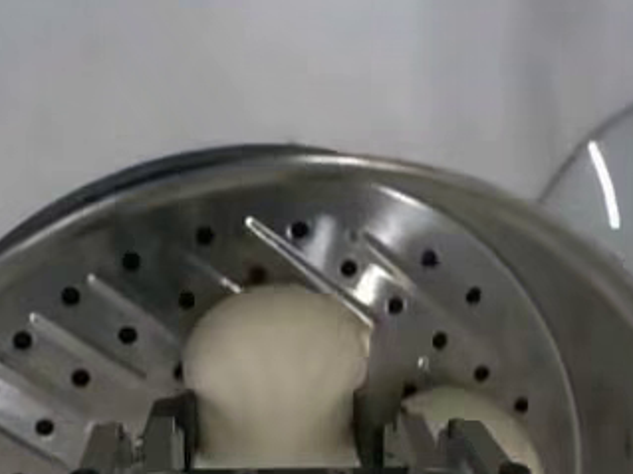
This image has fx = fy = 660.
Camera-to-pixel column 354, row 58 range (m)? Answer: 0.397 meters
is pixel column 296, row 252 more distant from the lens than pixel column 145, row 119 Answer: nope
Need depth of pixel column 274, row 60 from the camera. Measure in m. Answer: 0.383 meters
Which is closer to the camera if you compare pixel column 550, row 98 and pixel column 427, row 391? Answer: pixel column 427, row 391
